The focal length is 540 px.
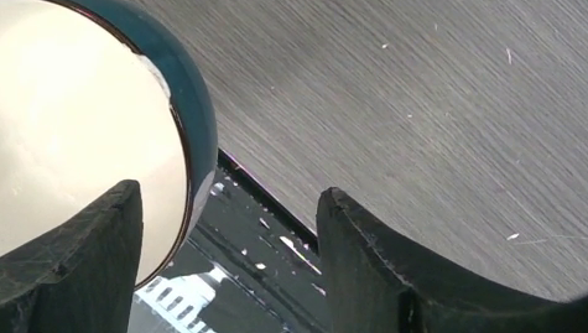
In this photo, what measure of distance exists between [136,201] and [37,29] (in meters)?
0.087

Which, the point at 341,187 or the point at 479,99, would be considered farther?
the point at 341,187

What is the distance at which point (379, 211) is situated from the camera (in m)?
0.385

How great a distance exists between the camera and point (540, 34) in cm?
34.1

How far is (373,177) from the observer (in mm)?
377

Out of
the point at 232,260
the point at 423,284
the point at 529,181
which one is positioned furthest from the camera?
the point at 232,260

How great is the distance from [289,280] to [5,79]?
0.875 ft

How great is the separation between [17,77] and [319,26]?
0.204 metres

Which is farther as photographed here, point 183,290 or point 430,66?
point 183,290

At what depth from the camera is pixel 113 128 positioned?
0.688 ft

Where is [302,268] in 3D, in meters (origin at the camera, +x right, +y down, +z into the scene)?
(0.005, 0.074, 0.403)

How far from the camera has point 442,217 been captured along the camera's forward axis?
384mm

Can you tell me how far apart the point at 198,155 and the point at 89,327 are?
0.080 metres

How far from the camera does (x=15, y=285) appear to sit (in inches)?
2.95

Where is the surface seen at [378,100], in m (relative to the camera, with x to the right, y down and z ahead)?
(0.055, -0.044, 0.360)

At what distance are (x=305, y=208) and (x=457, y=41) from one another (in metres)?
0.151

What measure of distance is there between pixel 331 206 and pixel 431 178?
10.24 inches

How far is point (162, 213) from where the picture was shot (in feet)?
0.625

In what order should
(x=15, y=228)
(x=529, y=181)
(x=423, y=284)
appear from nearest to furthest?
(x=423, y=284) → (x=15, y=228) → (x=529, y=181)

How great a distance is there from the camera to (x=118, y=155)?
0.703 feet

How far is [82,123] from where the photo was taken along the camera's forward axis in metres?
0.210

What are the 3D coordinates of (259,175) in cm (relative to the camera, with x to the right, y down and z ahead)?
(-2.5, 0.6, 38.2)

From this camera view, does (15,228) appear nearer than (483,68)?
Yes
